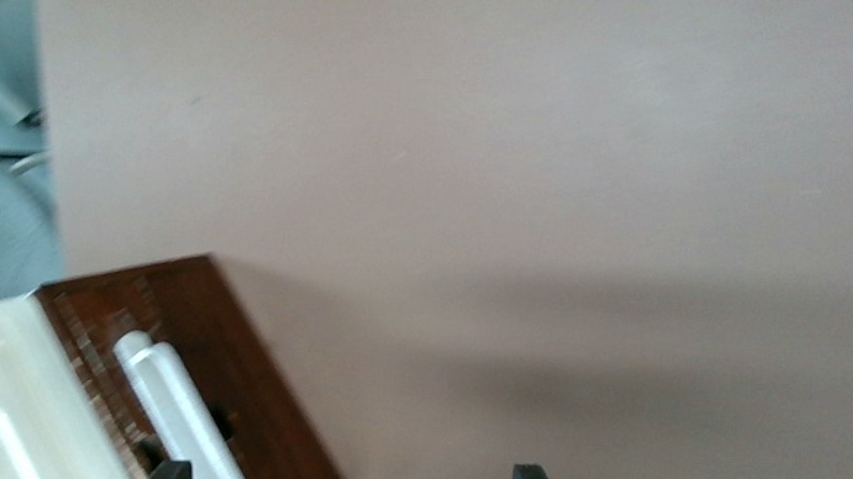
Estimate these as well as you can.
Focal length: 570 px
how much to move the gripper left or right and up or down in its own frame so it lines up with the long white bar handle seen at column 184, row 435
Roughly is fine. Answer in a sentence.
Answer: The in-plane displacement from the gripper axis to the long white bar handle seen at column 184, row 435 amounts to 16 centimeters to the left and 15 centimeters down.
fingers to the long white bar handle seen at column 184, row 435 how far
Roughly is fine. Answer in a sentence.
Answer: The distance from the fingertips to the long white bar handle seen at column 184, row 435 is 37 centimeters.
